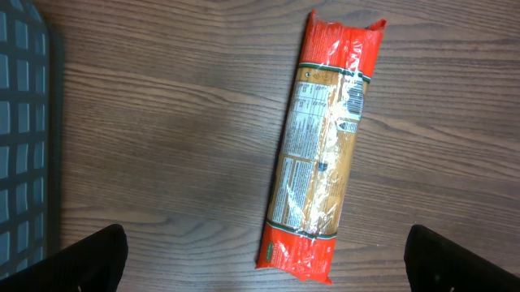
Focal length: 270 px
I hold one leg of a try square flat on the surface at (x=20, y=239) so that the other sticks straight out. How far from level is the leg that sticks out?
approx. 11°
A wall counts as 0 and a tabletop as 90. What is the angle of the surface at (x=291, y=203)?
approx. 71°
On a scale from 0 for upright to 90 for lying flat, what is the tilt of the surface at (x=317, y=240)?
approx. 82°
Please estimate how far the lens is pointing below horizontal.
approx. 84°
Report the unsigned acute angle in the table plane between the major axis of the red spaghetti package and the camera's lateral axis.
approx. 79°
